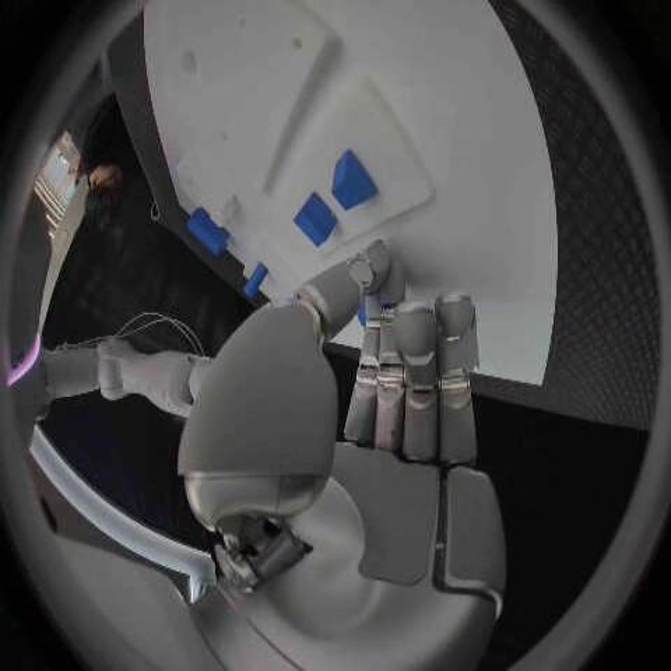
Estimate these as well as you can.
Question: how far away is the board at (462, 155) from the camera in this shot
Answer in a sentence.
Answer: The board at (462, 155) appears at a camera distance of 54 millimeters.

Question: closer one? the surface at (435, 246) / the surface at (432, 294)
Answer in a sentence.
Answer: Between the surface at (435, 246) and the surface at (432, 294), the one closer to the camera is the surface at (435, 246).

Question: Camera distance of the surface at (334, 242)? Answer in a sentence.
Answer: From where the picture was taken, the surface at (334, 242) is about 132 millimeters away.

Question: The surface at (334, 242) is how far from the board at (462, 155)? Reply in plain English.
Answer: Straight-line distance, the board at (462, 155) to the surface at (334, 242): 94 millimeters.

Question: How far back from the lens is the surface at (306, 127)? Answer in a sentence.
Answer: Seen from the camera, the surface at (306, 127) lies at a depth of 77 millimeters.

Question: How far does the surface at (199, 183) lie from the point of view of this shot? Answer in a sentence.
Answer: From the viewpoint of this photo, the surface at (199, 183) is 149 millimeters away.

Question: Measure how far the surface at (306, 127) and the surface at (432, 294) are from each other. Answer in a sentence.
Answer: The distance of the surface at (306, 127) from the surface at (432, 294) is about 117 millimeters.

